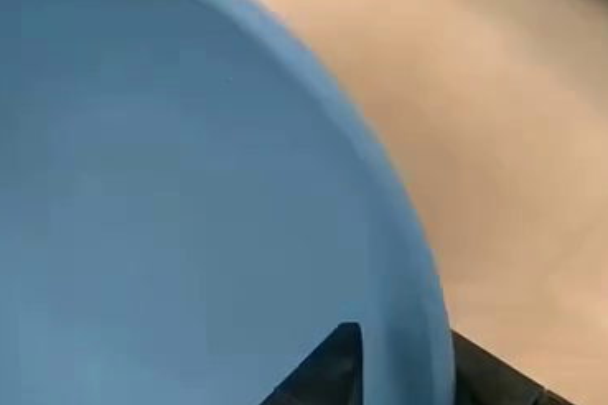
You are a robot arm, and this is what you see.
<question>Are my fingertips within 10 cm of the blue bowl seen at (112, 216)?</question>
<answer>Yep</answer>
